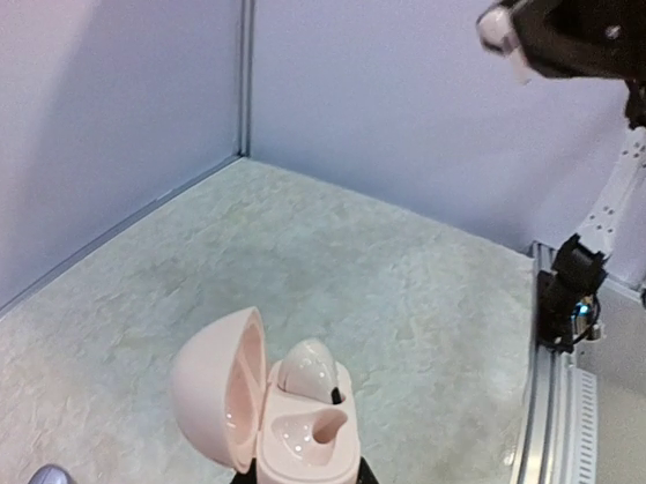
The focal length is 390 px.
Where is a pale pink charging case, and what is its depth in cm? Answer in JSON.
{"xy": [234, 412], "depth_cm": 7.0}
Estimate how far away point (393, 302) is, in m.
0.579
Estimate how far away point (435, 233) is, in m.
0.733
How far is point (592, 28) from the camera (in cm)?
13.1
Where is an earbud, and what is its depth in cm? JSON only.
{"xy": [309, 374], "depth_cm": 8.7}
